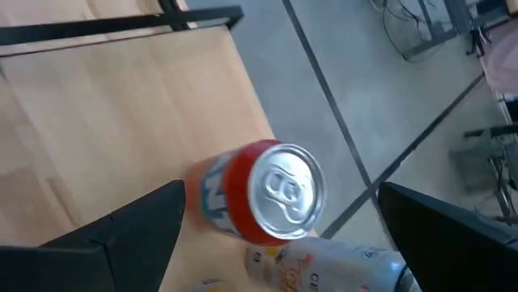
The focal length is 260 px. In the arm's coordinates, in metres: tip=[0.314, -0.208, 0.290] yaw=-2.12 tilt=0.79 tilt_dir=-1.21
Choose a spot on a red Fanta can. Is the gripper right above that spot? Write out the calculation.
Red Fanta can: at (271, 195)
Going straight down, the gripper lands at: (251, 194)
Offset right in the picture ≈ 0.012 m
Offset up in the picture ≈ 0.000 m
Picture right, in the arm's axes = (cos(yaw), sin(yaw)) = (cos(-2.12), sin(-2.12)) = (-0.522, -0.853)
Picture up, in the arm's axes = (-sin(yaw), cos(yaw)) = (0.853, -0.522)
Move = offset right × picture right + offset up × picture up = 0.012 × (-0.522, -0.853) + 0.000 × (0.853, -0.522) = (-0.006, -0.010) m
New position = tip + move = (0.314, -0.208) + (-0.006, -0.010) = (0.308, -0.218) m
Distance to move = √((-0.006)² + (-0.010)²) = 0.012 m
Lined up (within 0.02 m)? 0.012 < 0.02, so yes
